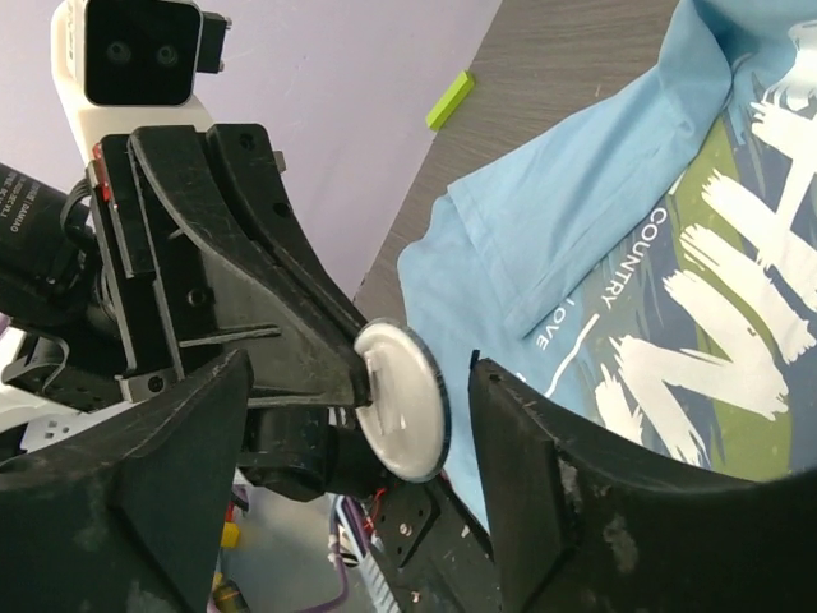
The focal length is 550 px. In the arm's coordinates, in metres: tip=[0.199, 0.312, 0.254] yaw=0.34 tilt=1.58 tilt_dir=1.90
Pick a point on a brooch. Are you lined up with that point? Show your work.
Brooch: pixel (404, 399)
Where the gripper would land, going straight down: (357, 371)
Offset right in the image ~ 0.009 m
Offset up in the image ~ -0.011 m
Image right, in the arm's axes = (cos(yaw), sin(yaw)) = (cos(0.34), sin(0.34)) = (0.943, 0.333)
Image up, in the arm's axes = (-sin(yaw), cos(yaw)) = (-0.333, 0.943)
Move = offset right * image right + offset up * image up = 0.009 * (0.943, 0.333) + (-0.011) * (-0.333, 0.943) = (0.012, -0.007) m
Goal = tip + move = (0.199, 0.312) + (0.012, -0.007) = (0.211, 0.305) m
Distance to move = sqrt(0.012**2 + (-0.007)**2) = 0.014 m
Lined up (within 0.02 m)? 0.014 < 0.02, so yes
